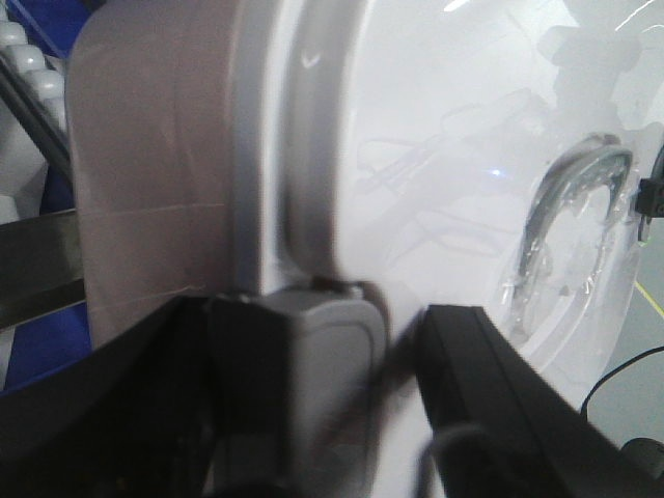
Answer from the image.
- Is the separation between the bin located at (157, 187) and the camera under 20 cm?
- Yes
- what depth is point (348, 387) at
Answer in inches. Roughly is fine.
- 4 in
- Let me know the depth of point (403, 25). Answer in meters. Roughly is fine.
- 0.09 m
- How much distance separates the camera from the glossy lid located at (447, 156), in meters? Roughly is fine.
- 0.11 m
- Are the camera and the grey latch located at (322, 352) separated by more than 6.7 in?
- No
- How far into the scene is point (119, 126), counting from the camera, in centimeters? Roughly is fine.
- 10 cm
